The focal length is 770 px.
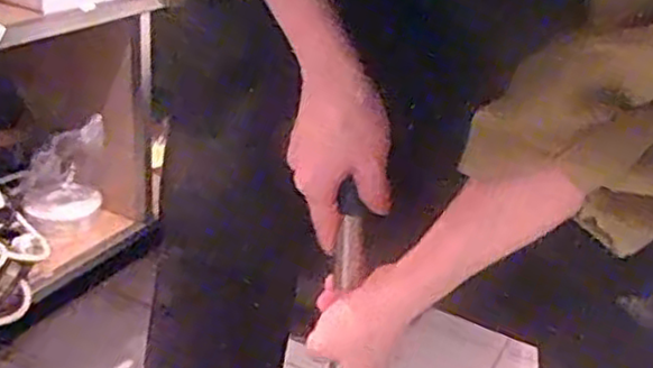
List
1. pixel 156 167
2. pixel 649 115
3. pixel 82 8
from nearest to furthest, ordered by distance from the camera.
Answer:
pixel 649 115
pixel 82 8
pixel 156 167

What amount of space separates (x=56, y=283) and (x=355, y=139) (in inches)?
30.94

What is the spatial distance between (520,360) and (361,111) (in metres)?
0.771

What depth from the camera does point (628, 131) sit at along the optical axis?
328 millimetres

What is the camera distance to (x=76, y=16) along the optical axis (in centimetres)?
102.7

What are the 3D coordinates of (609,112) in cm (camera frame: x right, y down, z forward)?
(12.3, -3.1, 32.9)

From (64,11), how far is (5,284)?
1.206 feet

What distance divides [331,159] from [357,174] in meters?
0.019

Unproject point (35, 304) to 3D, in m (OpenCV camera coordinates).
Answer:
(-0.406, 0.169, 1.086)

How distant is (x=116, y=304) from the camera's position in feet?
4.020

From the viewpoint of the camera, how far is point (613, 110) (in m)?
0.328

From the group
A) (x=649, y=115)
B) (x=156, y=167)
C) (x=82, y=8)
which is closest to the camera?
(x=649, y=115)

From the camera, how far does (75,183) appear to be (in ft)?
4.032

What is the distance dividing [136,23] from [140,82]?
0.088 meters

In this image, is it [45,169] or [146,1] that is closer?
[146,1]

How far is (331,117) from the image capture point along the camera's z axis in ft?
1.473

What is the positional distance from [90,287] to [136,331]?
0.124m

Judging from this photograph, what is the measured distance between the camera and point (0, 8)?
0.983 metres

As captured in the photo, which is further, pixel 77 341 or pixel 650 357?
pixel 77 341

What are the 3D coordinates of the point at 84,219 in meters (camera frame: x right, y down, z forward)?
(-0.383, 0.056, 1.229)

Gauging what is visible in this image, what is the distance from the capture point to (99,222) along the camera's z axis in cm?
124.5

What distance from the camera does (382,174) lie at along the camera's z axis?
18.31 inches

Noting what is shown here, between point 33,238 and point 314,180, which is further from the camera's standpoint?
point 33,238
